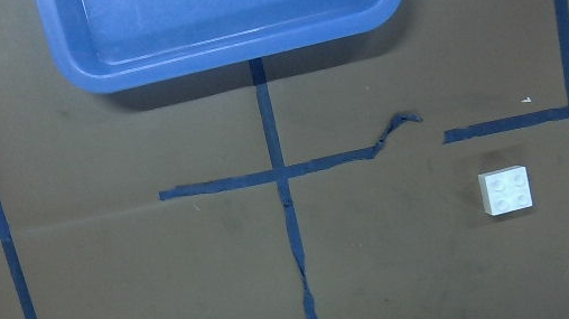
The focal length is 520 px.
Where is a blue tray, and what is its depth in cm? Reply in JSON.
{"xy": [122, 27], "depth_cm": 40.8}
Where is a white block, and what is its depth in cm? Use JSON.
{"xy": [505, 187], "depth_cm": 40.5}
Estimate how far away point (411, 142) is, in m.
0.419
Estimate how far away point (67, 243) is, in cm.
43.9
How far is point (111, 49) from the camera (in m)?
0.411
